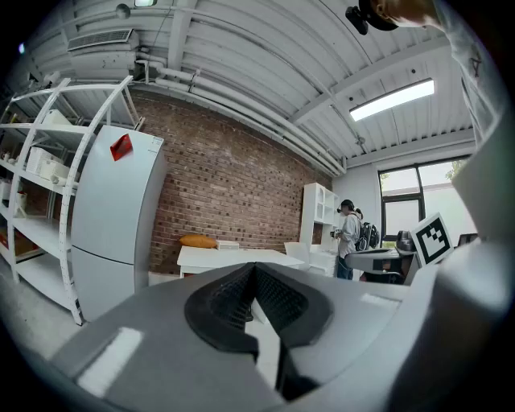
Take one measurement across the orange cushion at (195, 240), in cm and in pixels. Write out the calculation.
Physical size ≈ 35.1 cm
Edges: (180, 239), (215, 242)
Size in pixels = √((215 - 180)² + (242 - 239)²) = 35 px
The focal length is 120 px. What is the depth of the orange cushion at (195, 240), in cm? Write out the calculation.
Depth = focal length · physical size / size in pixels = 120 · 35.1 / 35 = 120.3 cm
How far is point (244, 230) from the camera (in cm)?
162.0
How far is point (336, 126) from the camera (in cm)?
187.0
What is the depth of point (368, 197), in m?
2.297
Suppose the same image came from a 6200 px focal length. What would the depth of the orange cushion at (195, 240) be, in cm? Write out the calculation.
Depth = focal length · physical size / size in pixels = 6200 · 35.1 / 35 = 6217.7 cm
